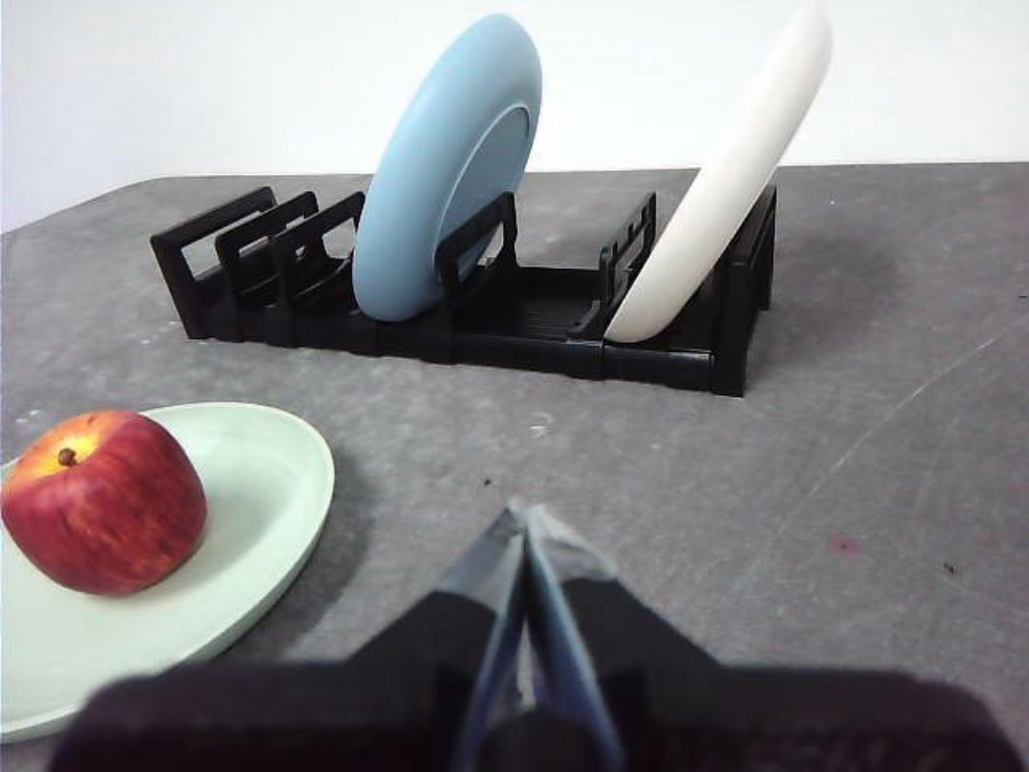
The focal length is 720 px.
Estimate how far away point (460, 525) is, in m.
0.330
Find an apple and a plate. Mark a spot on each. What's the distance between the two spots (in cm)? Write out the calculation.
Apple: at (105, 505), depth ≈ 27.7 cm
Plate: at (262, 462), depth ≈ 37.4 cm
Gap in the image plane ≈ 2.5 cm
Depth gap = 37.4 - 27.7 = 9.7 cm
Distance = sqrt(gap in the image plane^2 + depth gap^2) = sqrt(2.5^2 + 9.7^2) = 10.0 cm
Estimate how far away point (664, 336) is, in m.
0.403
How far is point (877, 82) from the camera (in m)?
0.657
